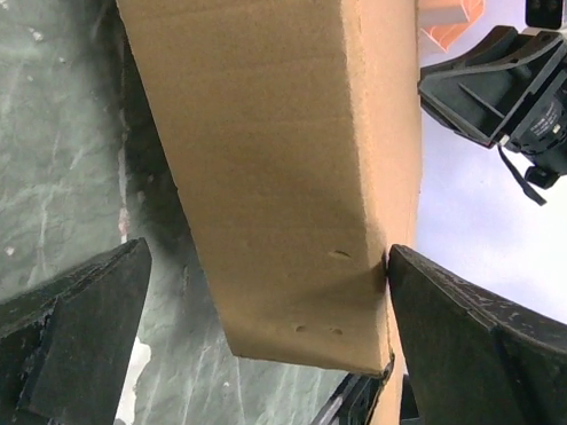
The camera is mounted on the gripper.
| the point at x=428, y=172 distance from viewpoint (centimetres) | 73.6 |
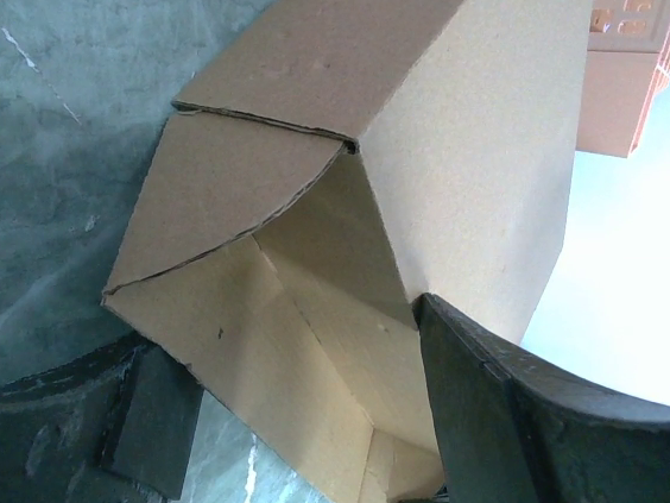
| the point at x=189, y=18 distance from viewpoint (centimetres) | 11.9 |
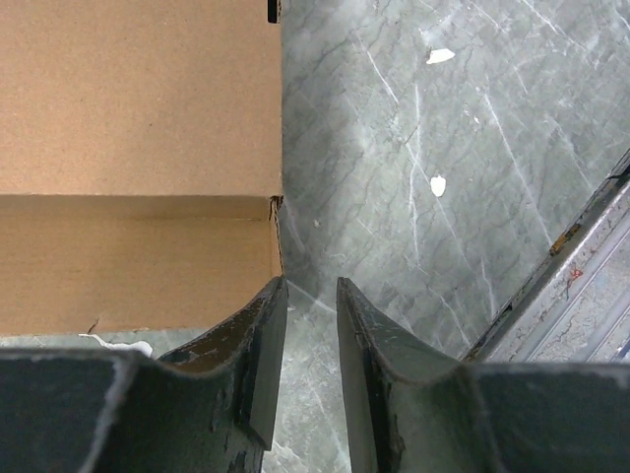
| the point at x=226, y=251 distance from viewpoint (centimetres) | 17.5 |
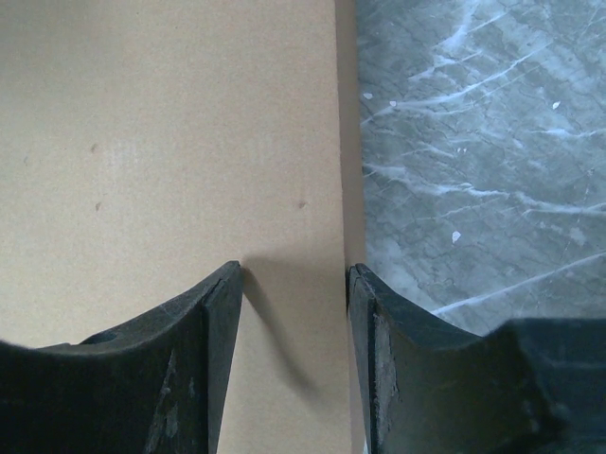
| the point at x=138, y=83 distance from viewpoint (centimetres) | 15.1 |
